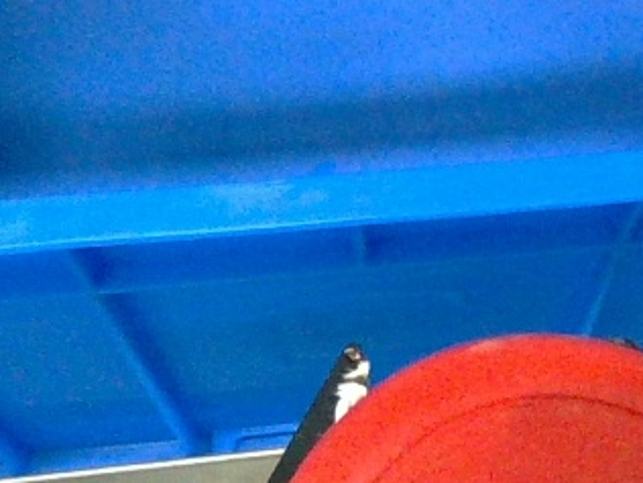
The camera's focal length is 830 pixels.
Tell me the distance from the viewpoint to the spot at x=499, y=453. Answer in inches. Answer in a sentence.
The range from the camera to the spot at x=499, y=453 is 2.5in.

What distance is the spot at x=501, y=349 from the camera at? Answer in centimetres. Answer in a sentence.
Looking through the camera, the spot at x=501, y=349 is about 6.7cm away.

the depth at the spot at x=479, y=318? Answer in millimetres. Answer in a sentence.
The depth of the spot at x=479, y=318 is 233mm.

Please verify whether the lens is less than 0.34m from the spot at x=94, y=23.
no

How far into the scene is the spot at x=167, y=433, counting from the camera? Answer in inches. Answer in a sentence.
Measured from the camera, the spot at x=167, y=433 is 11.6in away.

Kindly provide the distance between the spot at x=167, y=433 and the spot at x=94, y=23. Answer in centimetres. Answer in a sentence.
Going straight from the spot at x=167, y=433 to the spot at x=94, y=23 covers 26.3cm.

